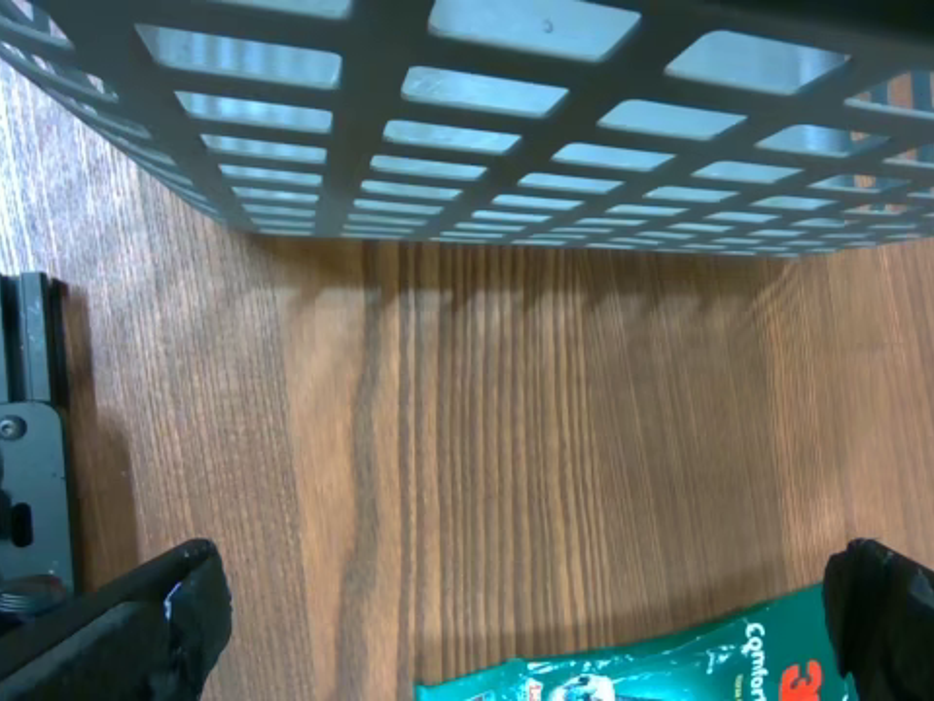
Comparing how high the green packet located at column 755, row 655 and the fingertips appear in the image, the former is lower.
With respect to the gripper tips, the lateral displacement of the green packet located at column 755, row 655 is 12.2cm to the right.
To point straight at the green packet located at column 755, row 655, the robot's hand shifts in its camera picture down.
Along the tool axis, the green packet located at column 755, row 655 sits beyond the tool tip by 16.7cm.
